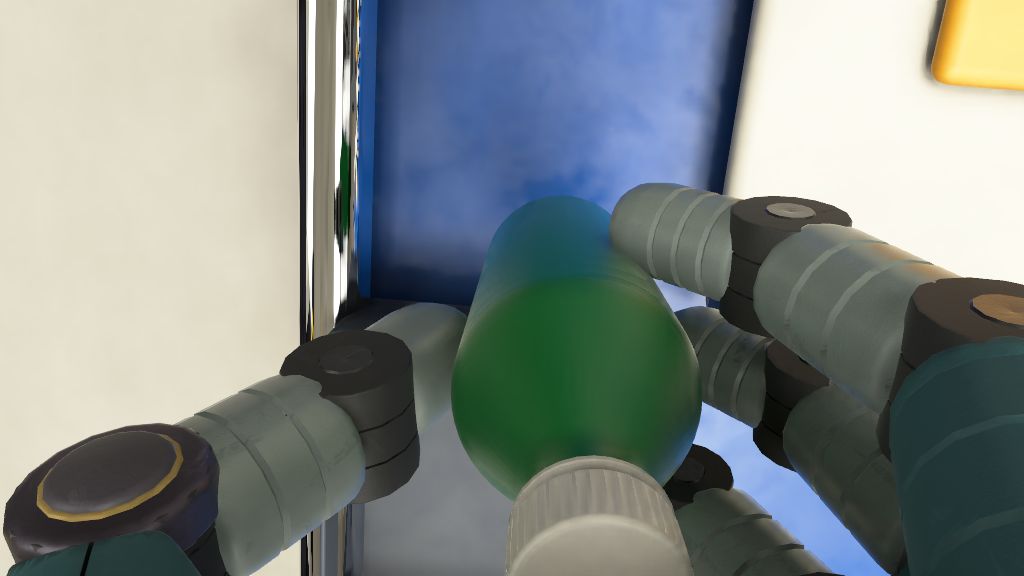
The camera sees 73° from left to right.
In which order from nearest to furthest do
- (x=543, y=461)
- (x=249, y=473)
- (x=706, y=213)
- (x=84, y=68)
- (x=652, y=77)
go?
(x=543, y=461) < (x=249, y=473) < (x=706, y=213) < (x=652, y=77) < (x=84, y=68)

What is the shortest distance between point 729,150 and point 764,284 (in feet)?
0.653

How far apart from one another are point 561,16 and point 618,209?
168 millimetres

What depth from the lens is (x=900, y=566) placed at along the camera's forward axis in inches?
5.12

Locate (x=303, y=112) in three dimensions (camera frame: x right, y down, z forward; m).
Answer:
(-0.088, -0.074, 0.291)

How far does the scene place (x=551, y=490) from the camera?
0.098 meters

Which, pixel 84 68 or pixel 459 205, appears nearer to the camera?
pixel 459 205

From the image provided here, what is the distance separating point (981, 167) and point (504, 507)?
0.908 ft

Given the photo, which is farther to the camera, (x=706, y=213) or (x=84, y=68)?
(x=84, y=68)

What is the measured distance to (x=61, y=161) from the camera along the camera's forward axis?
3.566ft

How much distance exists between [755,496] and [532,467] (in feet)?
0.986

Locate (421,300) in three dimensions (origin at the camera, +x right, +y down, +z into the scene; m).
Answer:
(-0.046, 0.006, 0.351)

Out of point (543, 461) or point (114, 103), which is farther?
point (114, 103)

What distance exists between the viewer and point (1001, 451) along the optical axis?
0.079 m

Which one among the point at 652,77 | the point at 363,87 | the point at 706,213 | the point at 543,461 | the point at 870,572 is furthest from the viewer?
the point at 870,572

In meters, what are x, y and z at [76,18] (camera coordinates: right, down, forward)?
(-0.653, -0.404, 1.028)

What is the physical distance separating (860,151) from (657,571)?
0.837ft

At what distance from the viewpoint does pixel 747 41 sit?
289mm

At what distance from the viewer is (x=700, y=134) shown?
0.324 m

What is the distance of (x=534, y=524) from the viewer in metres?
0.094

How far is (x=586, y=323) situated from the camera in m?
0.133

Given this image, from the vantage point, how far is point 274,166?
1.077m
